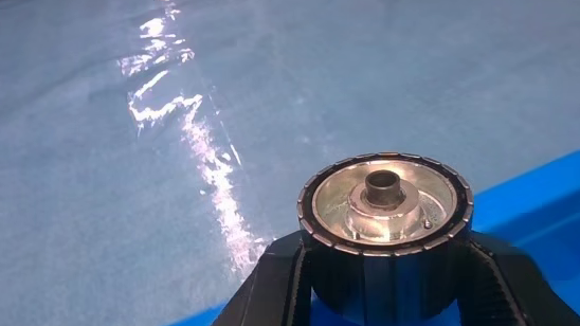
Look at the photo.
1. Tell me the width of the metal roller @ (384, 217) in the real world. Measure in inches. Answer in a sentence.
The true width of the metal roller @ (384, 217) is 1.3 in.
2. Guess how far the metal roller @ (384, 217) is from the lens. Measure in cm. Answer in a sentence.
The camera sees the metal roller @ (384, 217) at a depth of 8.3 cm.
